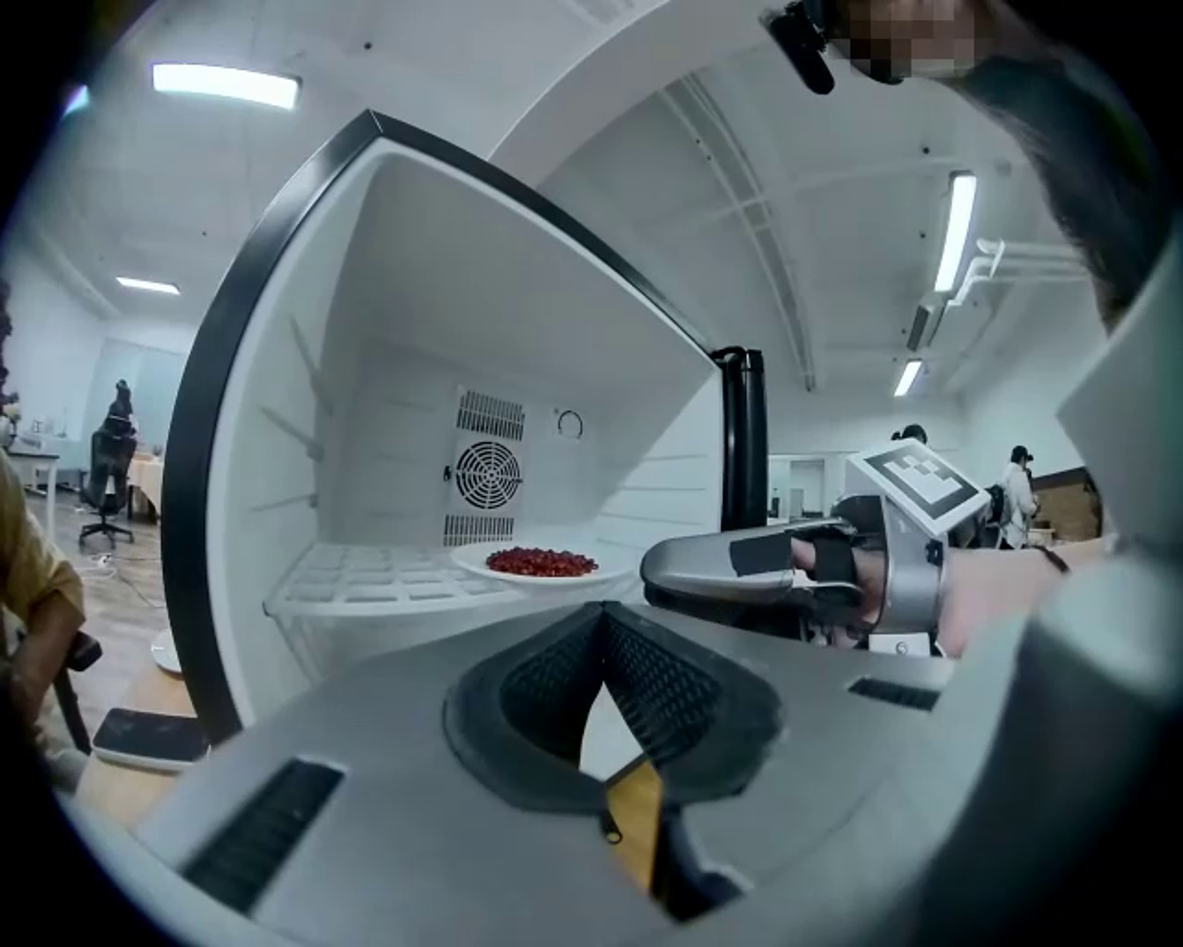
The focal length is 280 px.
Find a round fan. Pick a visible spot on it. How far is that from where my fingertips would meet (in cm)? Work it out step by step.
Where the fingertips would meet: pixel (613, 599), depth ~ 11.0 cm
Round fan: pixel (487, 468), depth ~ 32.2 cm
Forward = object depth - fingertip depth = 32.2 - 11.0 = 21.2 cm
Right of the fingertips ~ -13.6 cm
Down from the fingertips ~ -5.6 cm
Distance = sqrt(forward**2 + right**2 + down**2) = sqrt(21.2**2 + (-13.6)**2 + (-5.6)**2) = 25.8 cm
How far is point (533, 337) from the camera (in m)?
0.253
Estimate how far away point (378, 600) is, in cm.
11.8
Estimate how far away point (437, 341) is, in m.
0.250
